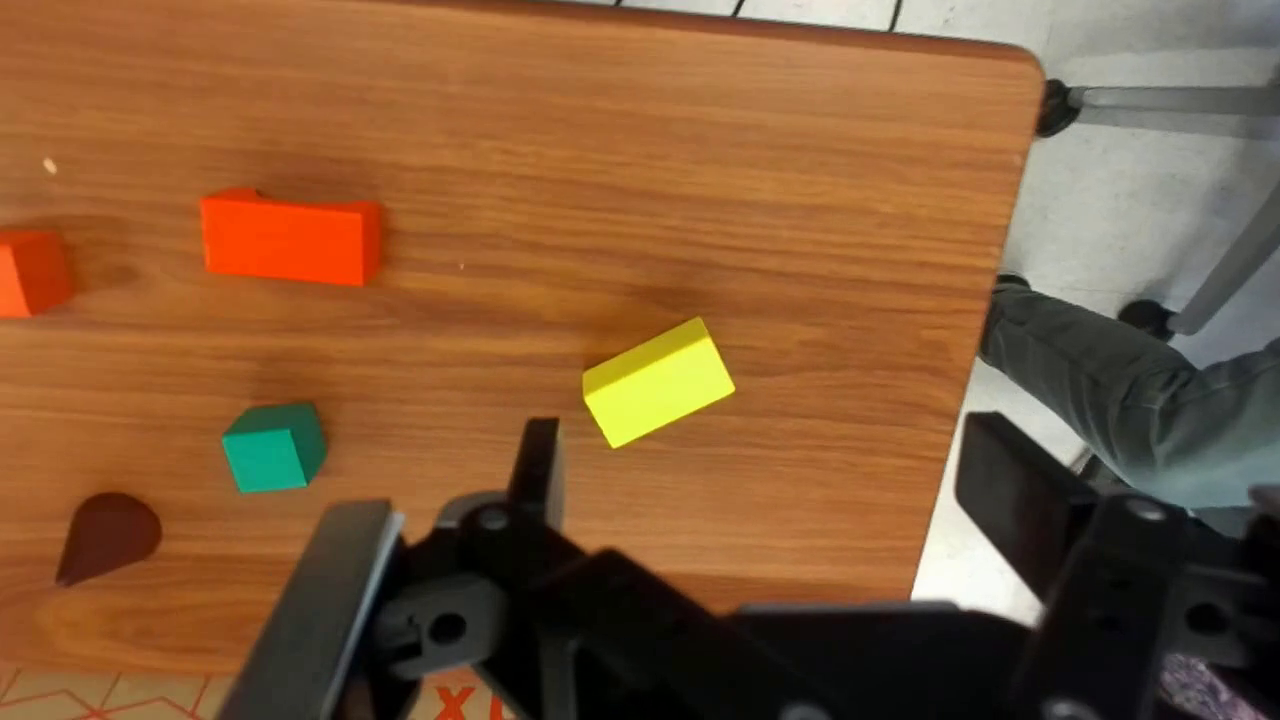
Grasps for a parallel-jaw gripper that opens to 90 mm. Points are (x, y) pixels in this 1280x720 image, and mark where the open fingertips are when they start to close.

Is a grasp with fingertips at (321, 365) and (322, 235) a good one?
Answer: No

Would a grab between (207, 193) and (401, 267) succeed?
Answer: Yes

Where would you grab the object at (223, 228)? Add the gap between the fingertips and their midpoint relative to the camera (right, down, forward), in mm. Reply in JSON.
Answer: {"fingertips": [[302, 166], [310, 290]], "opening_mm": 51, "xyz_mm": [-137, -54, 300]}

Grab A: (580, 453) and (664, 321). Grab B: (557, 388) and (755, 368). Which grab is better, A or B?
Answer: B

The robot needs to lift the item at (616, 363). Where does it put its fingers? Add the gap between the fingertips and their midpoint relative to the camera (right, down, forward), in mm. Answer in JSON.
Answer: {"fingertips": [[640, 457], [675, 277]], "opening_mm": 89, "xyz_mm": [7, 4, 331]}

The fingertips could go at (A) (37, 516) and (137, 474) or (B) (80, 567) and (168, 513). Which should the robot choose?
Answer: B

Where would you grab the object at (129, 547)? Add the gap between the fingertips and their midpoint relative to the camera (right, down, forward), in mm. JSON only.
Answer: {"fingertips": [[58, 544], [162, 511]], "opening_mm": 54, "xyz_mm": [-249, 78, 345]}

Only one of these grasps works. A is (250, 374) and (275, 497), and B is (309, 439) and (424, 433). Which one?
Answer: A

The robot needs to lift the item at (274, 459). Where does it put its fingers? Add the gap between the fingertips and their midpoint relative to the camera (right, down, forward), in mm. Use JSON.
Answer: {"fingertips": [[207, 433], [360, 447]], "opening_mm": 68, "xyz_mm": [-163, 36, 335]}

